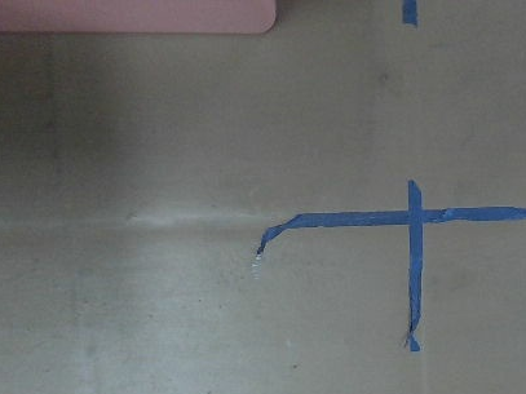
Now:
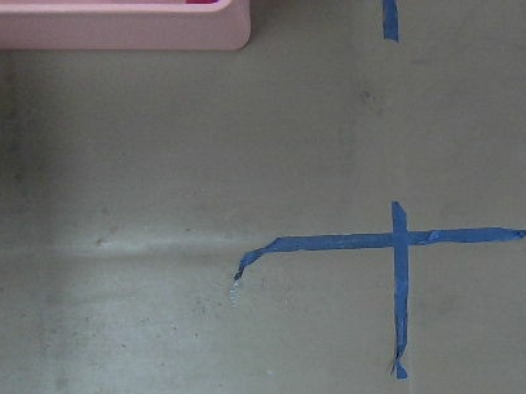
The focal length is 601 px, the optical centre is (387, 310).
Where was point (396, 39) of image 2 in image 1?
[415, 24]
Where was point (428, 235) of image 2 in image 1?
[442, 213]
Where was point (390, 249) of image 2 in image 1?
[406, 227]
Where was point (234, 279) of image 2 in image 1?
[256, 254]
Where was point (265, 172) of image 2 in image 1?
[287, 151]
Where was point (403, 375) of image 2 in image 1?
[416, 348]
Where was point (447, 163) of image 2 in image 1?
[462, 144]
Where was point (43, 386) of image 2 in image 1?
[74, 353]
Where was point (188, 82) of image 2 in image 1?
[214, 63]
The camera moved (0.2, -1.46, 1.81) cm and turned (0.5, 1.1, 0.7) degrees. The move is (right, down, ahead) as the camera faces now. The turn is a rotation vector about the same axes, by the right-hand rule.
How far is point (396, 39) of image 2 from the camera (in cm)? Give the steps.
Match in image 1: (415, 24)
Lens distortion: small
Without the rotation = (415, 24) rotated by (-0.5, -1.1, -0.7) degrees = (400, 30)
Shift in y = 30 − 39 = -9 px, too small to triangulate
Estimated depth ≈ 41.0 cm
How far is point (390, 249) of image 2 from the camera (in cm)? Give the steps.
Match in image 1: (406, 227)
Lens distortion: small
Without the rotation = (406, 227) rotated by (-0.5, -1.1, -0.7) degrees = (393, 232)
Shift in y = 232 − 249 = -17 px
Pixels from centre = 232 − 310 = -78 px
Depth = (focal length × move down − pixels from centre × move ahead) / shift = (601 × (-1.46) − (-78) × 1.81) / (-17) = (-877.46 − (-141.18)) / (-17) = -736.28 / (-17) = 43.3 cm
